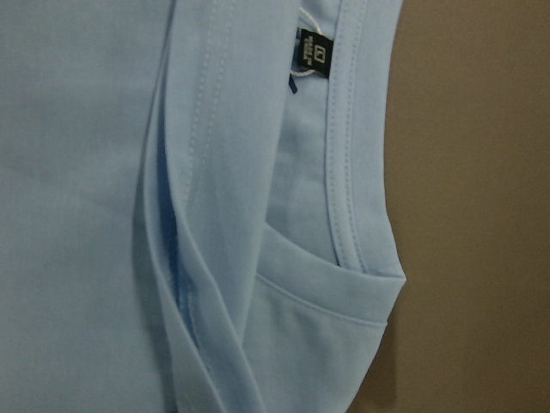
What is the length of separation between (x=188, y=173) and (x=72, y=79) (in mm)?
48

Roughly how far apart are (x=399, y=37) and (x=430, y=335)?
0.123m

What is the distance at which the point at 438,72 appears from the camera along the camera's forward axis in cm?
16.5

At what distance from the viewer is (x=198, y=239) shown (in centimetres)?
14.0

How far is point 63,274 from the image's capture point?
13.0 centimetres

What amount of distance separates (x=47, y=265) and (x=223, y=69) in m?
0.089

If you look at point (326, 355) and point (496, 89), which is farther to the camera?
point (496, 89)

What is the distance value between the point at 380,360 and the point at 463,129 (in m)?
0.102

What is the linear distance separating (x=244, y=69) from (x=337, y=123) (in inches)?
1.60

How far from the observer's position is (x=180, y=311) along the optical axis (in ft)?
0.453

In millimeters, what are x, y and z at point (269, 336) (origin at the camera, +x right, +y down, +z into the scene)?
(-2, 49, 147)

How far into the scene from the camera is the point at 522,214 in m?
0.174

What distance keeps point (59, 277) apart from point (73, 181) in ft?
0.104

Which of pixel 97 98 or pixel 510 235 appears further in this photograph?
pixel 510 235

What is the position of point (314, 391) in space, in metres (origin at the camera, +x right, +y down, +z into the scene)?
(0.015, 0.070, 0.149)

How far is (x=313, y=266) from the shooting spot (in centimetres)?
15.1

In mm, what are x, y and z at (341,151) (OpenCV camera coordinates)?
(26, -21, 155)

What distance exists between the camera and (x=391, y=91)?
0.161m

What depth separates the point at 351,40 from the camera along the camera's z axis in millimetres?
156

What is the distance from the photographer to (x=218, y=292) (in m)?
0.140
